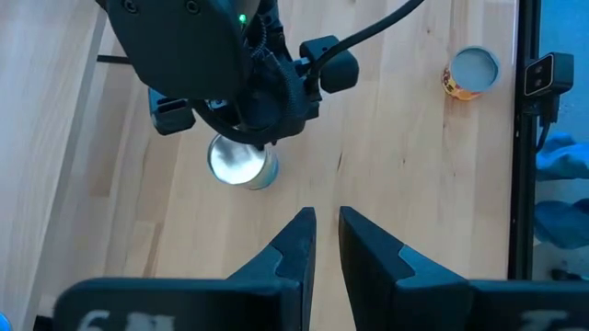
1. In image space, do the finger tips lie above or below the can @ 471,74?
below
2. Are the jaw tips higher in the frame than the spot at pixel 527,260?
yes
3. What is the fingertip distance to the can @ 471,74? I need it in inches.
15.4
